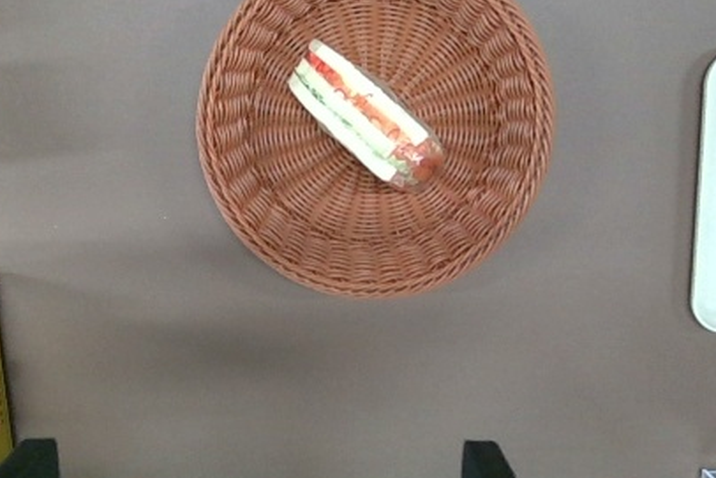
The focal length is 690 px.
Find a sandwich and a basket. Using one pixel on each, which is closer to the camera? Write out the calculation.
Sandwich: at (358, 115), depth ≈ 51.7 cm
Basket: at (251, 179), depth ≈ 60.5 cm
Comparison: 51.7 < 60.5
Answer: sandwich
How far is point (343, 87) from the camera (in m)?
0.535
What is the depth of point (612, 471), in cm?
68.9
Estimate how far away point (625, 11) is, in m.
0.591
